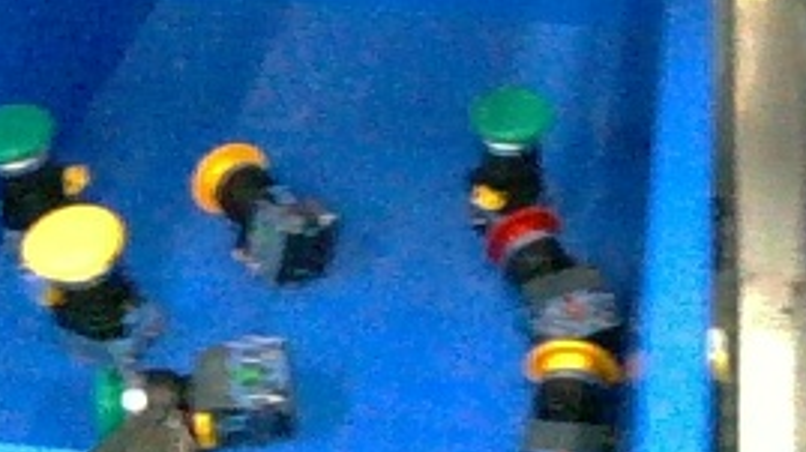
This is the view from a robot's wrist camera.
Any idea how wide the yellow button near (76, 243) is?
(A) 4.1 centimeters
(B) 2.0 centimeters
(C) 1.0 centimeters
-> (A)
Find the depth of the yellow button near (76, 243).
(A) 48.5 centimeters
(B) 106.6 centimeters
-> (A)
